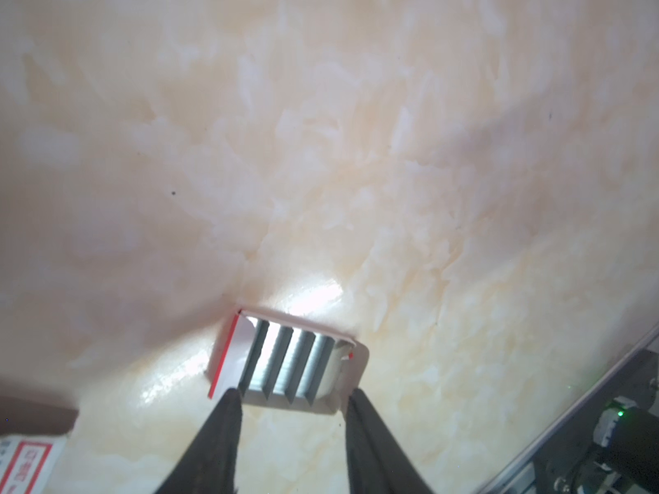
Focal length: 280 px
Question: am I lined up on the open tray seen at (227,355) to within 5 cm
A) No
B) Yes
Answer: B

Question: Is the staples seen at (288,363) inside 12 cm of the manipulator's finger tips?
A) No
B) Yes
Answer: B

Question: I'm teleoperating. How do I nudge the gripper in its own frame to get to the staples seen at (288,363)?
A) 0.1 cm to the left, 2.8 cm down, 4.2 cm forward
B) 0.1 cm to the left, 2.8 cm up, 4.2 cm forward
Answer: A

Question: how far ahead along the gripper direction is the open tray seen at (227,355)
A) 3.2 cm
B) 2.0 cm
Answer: A

